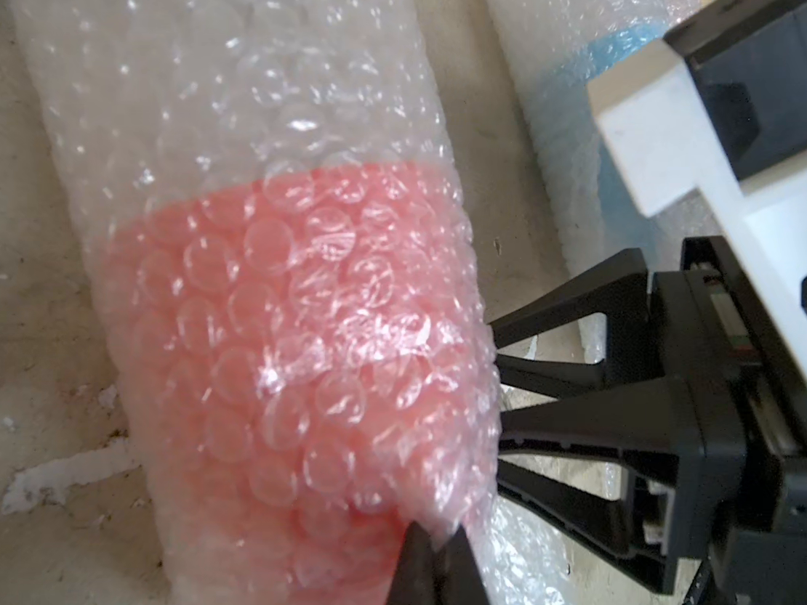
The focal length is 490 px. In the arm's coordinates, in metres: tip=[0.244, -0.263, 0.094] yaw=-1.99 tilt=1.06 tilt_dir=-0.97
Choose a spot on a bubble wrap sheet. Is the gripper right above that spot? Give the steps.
Bubble wrap sheet: pixel (216, 19)
Where the gripper would land: (249, 525)
Offset right in the image ~ -0.056 m
Offset up in the image ~ 0.087 m
Image right, in the arm's axes = (cos(yaw), sin(yaw)) = (cos(-1.99), sin(-1.99)) = (-0.407, -0.913)
Image up, in the arm's axes = (-sin(yaw), cos(yaw)) = (0.913, -0.407)
Move = offset right * image right + offset up * image up = -0.056 * (-0.407, -0.913) + 0.087 * (0.913, -0.407) = (0.102, 0.016) m
Goal = tip + move = (0.244, -0.263) + (0.102, 0.016) = (0.346, -0.247) m
Distance to move = sqrt(0.102**2 + 0.016**2) = 0.103 m
Lined up (within 0.02 m)? 0.103 >= 0.02, so no
